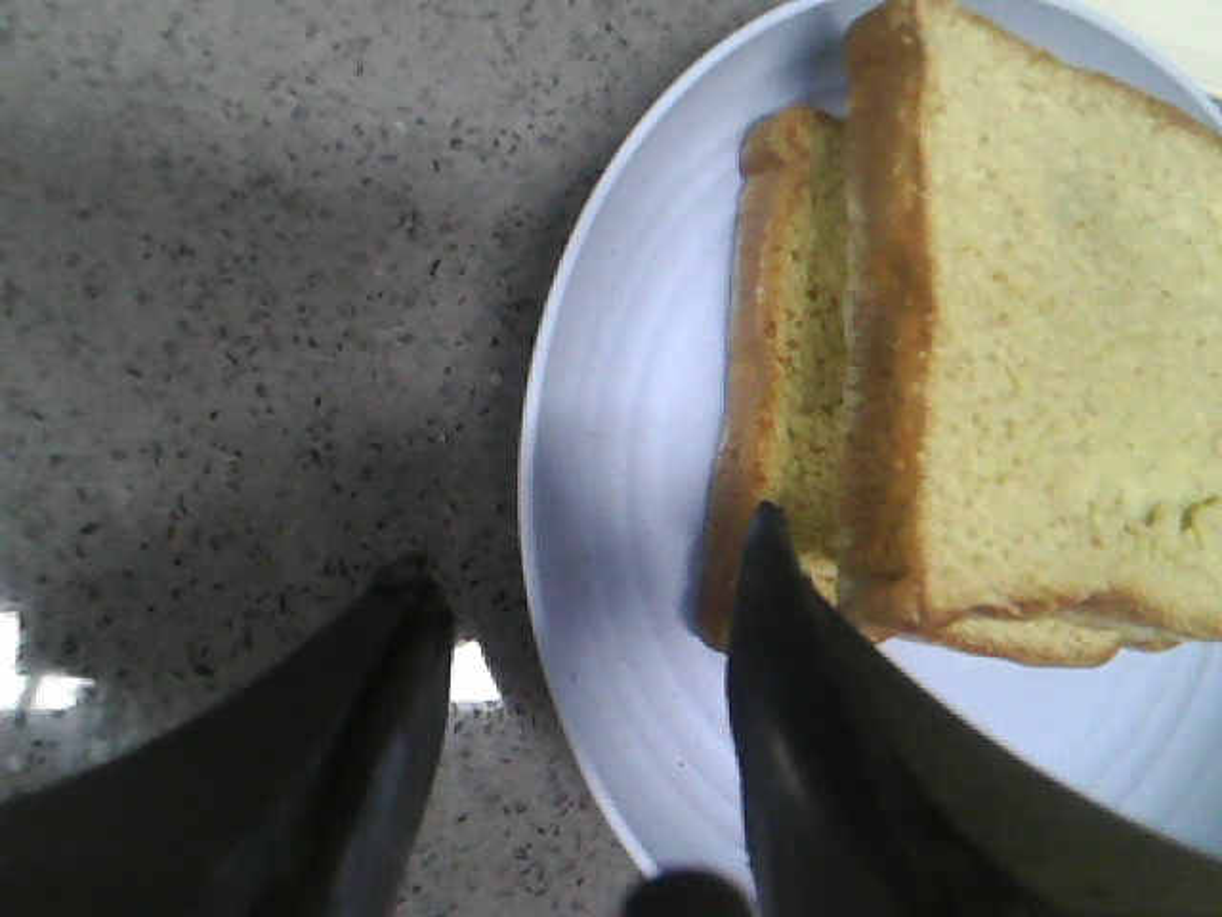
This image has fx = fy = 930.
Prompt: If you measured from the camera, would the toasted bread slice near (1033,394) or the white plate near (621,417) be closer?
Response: the toasted bread slice

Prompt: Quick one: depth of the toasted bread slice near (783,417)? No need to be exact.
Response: 20 cm

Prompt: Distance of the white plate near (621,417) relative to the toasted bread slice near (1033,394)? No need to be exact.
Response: 8 cm

